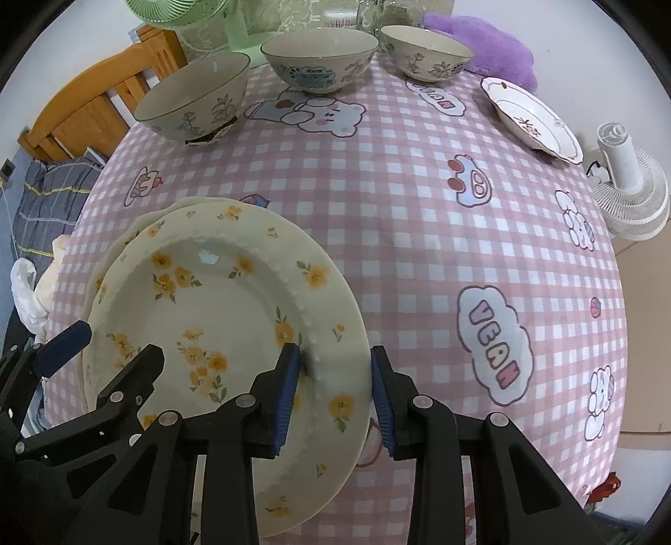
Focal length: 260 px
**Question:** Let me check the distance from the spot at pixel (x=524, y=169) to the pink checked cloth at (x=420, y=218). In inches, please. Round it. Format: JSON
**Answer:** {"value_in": 7}

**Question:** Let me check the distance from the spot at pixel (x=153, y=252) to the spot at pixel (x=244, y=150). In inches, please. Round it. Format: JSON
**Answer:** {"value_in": 5}

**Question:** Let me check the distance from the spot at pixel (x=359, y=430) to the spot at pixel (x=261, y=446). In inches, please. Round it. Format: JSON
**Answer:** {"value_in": 2}

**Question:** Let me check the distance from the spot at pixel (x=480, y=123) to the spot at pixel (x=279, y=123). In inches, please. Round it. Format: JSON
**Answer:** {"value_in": 9}

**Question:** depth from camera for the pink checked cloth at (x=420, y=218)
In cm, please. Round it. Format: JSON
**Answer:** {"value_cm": 19}

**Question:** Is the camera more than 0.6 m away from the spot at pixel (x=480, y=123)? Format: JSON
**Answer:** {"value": false}

